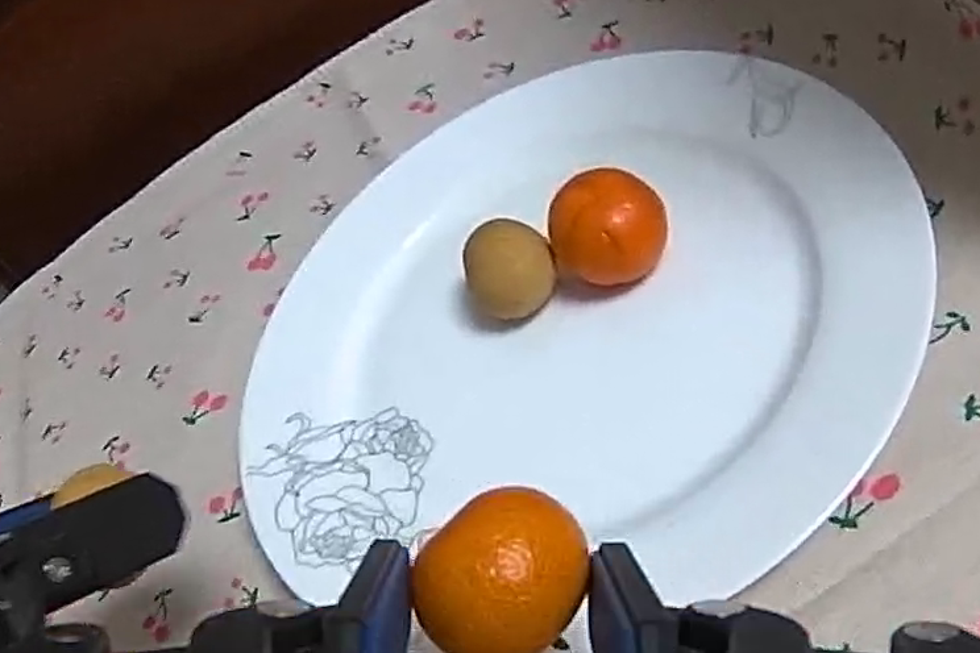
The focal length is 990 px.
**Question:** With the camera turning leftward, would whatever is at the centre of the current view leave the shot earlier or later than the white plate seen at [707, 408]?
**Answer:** later

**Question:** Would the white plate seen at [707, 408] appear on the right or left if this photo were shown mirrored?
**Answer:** left

